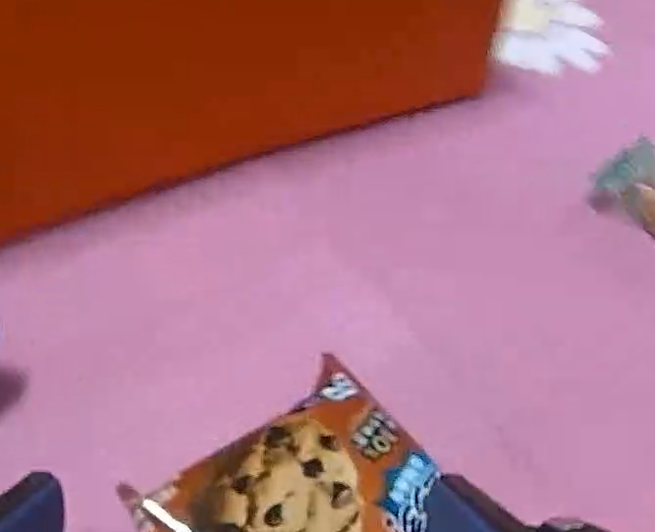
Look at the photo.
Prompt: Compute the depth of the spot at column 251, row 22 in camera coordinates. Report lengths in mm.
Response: 233 mm, roughly.

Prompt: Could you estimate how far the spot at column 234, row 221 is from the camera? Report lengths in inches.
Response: The camera is 10.3 in from the spot at column 234, row 221.

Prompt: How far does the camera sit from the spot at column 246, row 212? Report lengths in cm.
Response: About 26.4 cm.

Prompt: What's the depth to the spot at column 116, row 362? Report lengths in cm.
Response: The depth is 21.4 cm.

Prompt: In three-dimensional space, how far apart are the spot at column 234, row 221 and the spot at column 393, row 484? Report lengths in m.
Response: About 0.125 m apart.

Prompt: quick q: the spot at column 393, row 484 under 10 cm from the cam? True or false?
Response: False.

